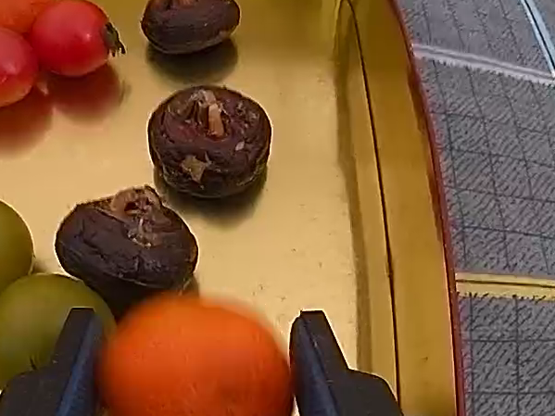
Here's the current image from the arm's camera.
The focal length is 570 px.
### width of the dark brown fruit at (x=208, y=132) less than 0.09 m? Yes or no?
Yes

### is the red fruit at (x=75, y=40) down or up from the dark brown fruit at (x=208, y=132) in the frame
Up

### Moving the orange fruit at (x=193, y=379) horizontally to reach the red fruit at (x=75, y=40): right or left?
Left

### The orange fruit at (x=193, y=379) is where the dark brown fruit at (x=208, y=132) needs to go. Does it have to move closer to the camera or farther from the camera?
Closer

### Would carrying the red fruit at (x=75, y=40) to the orange fruit at (x=193, y=379) move it farther from the camera or closer to the camera?
Closer

